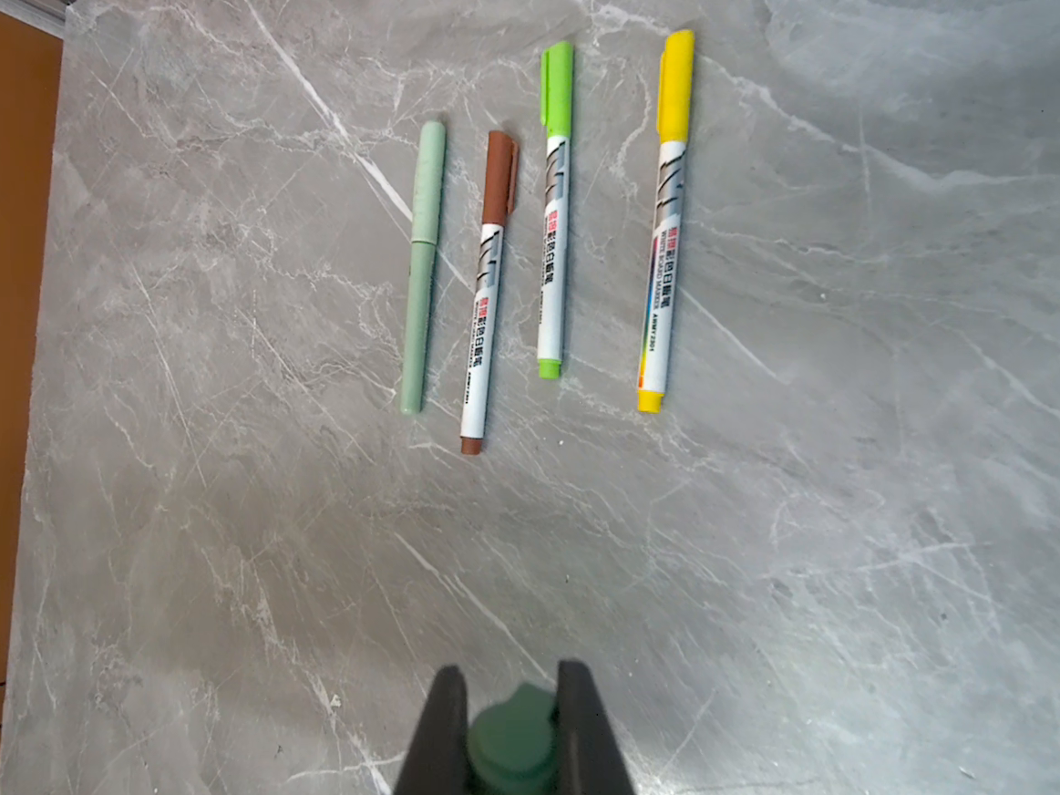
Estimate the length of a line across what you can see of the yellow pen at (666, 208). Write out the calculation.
Physical span ≈ 14.1 cm
Endpoints: (653, 412), (678, 32)
Span in the image = √((678 − 653)² + (412 − 32)²) = 381 px
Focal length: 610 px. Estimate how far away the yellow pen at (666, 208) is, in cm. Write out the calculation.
Depth = focal length × physical span / span in the image = 610 × 14.1 / 381 = 22.6 cm
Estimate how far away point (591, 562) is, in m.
0.253
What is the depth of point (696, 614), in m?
0.230
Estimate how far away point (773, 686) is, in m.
0.213
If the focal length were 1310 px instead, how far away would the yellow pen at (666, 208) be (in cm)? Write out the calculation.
Depth = focal length × physical span / span in the image = 1310 × 14.1 / 381 = 48.5 cm
